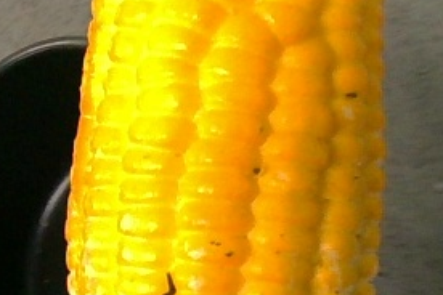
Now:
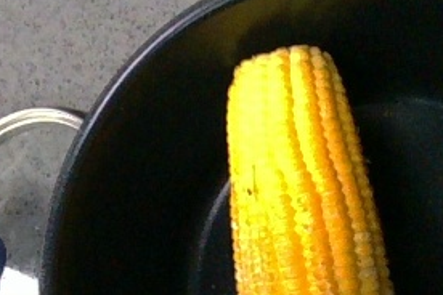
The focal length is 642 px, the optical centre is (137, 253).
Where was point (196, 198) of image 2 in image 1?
[26, 213]
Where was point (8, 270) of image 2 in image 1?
out of view
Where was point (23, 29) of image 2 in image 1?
out of view
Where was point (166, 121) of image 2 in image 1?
out of view
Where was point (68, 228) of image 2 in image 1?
out of view
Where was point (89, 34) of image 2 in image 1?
out of view
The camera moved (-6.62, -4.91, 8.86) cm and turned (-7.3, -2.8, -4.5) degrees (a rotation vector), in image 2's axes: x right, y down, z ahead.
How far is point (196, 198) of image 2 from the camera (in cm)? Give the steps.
Match in image 1: (26, 213)
Lens distortion: small
Corrected for the turn = (26, 213) rotated by (7.3, 2.8, 4.5) degrees = (63, 123)
Shift in x = 63 - 196 = -133 px
Pixels from centre = 63 - 137 = -74 px
Depth = (focal length · move right - pixels from centre · move ahead) / shift = (642 · (-6.62) - (-74) · 8.86) / (-133) = (-4250.04 - (-655.64)) / (-133) = -3594.4 / (-133) = 27.0 cm
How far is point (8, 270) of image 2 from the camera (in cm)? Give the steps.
Match in image 1: out of view, so can't triangulate
Depth by eye ≈ 36.4 cm
